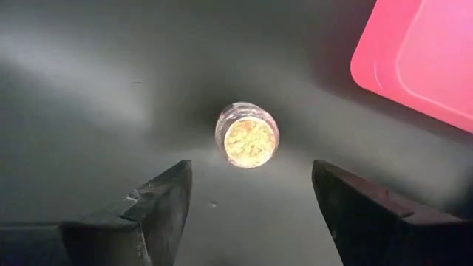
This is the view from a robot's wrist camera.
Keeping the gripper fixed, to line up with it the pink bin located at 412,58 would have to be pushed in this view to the left.
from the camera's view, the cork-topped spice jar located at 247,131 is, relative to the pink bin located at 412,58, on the left.
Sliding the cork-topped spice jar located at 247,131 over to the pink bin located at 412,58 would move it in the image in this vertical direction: up.
